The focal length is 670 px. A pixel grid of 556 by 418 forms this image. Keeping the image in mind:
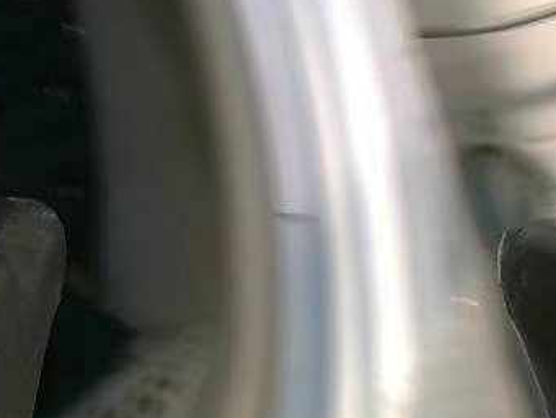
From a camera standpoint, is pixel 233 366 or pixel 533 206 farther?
pixel 533 206

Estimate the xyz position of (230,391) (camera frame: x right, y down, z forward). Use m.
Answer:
(-0.016, 0.059, 0.220)

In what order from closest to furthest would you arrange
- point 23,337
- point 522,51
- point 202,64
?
point 23,337
point 202,64
point 522,51

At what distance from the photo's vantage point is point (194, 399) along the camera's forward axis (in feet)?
0.72

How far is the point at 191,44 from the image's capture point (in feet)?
0.67

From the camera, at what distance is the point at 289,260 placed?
0.21 metres

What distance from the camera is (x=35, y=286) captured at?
0.08 m

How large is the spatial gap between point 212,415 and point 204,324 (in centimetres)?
3.1

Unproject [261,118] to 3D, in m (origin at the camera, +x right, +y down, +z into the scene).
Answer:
(-0.005, -0.029, 0.213)

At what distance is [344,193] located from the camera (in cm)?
24.4

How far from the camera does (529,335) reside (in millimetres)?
97

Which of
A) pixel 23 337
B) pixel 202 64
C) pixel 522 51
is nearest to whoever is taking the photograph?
pixel 23 337

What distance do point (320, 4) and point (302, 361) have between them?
129mm

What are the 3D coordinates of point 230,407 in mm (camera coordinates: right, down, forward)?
(-15, 64, 218)

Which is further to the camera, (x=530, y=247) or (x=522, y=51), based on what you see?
(x=522, y=51)

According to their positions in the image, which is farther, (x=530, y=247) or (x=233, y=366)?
(x=233, y=366)

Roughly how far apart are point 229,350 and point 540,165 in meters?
0.22

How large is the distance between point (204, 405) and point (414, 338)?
7.9 centimetres

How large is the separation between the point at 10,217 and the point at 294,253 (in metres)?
0.14

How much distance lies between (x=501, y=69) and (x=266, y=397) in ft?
0.75

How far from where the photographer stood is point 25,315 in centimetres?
7.8

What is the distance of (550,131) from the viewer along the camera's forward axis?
0.36m

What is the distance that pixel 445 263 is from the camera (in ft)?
0.89
